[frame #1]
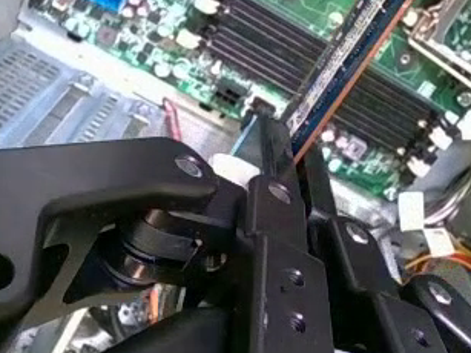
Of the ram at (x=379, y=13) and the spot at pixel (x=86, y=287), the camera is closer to the spot at pixel (x=86, y=287).
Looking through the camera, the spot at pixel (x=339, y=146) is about 0.35 metres away.
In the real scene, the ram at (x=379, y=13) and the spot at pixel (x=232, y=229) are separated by 0.06 metres, point to point.
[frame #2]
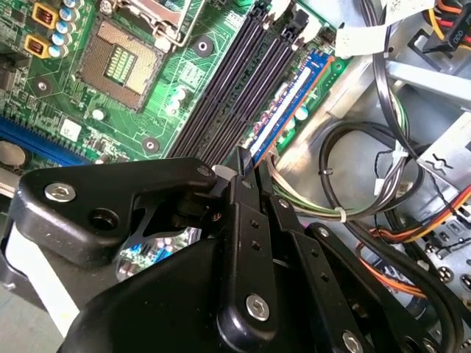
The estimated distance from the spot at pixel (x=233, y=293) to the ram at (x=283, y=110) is 0.14 metres.
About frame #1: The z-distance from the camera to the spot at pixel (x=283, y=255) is 0.10 metres.
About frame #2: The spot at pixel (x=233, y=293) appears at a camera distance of 0.06 metres.
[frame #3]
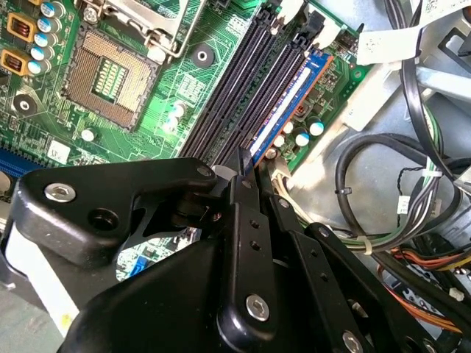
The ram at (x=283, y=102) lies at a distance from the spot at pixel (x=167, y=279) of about 0.11 metres.
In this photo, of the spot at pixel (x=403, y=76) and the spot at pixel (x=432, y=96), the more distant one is the spot at pixel (x=432, y=96).
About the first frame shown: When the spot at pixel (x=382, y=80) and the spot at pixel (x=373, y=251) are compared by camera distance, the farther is the spot at pixel (x=382, y=80).
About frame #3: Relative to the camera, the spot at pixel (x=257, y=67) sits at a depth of 0.15 metres.
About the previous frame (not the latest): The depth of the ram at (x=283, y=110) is 0.18 metres.
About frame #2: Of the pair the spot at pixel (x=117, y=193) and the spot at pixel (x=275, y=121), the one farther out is the spot at pixel (x=275, y=121).
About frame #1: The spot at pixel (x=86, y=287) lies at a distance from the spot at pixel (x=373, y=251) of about 0.06 metres.
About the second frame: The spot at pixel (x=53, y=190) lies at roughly 0.07 metres from the camera.
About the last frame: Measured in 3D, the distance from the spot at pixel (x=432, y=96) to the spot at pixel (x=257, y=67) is 0.11 metres.
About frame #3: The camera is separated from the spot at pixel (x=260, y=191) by 0.13 metres.
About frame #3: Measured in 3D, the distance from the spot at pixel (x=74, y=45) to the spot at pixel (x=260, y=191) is 0.12 metres.
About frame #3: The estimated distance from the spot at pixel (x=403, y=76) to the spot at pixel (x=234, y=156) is 0.09 metres.
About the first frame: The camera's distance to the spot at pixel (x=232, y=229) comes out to 0.11 metres.
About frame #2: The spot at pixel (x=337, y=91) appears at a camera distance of 0.19 metres.
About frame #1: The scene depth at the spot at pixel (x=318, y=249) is 0.12 metres.
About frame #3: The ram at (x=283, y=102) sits 0.15 metres from the camera.
